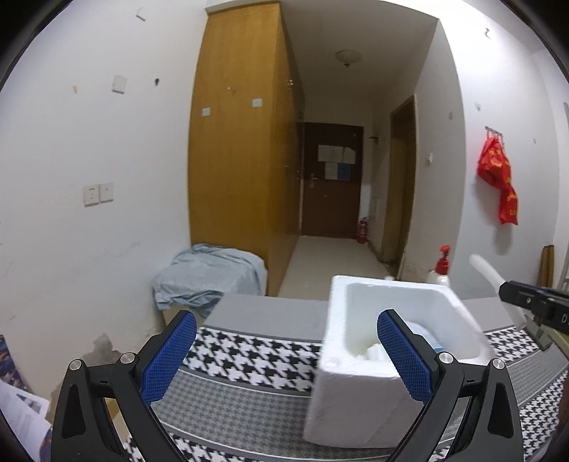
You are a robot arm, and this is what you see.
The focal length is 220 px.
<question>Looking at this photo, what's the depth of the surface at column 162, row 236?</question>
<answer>116.8 cm</answer>
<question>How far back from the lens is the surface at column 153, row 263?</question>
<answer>109.6 cm</answer>
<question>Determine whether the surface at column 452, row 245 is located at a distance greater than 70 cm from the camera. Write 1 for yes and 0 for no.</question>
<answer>1</answer>
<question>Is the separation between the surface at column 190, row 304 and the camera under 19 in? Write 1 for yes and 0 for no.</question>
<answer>0</answer>
